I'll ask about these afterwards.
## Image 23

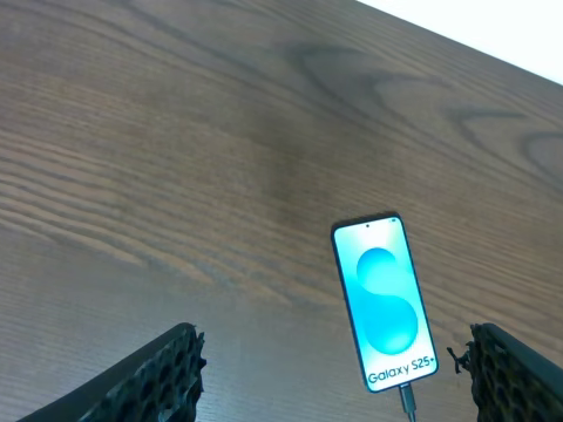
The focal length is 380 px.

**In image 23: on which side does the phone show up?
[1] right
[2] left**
1

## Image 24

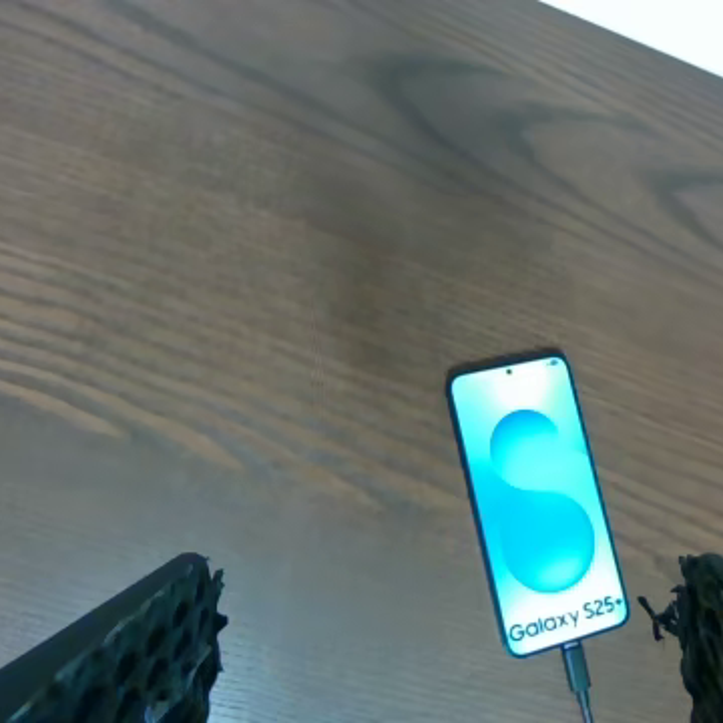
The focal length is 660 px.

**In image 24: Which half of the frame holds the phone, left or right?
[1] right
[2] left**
1

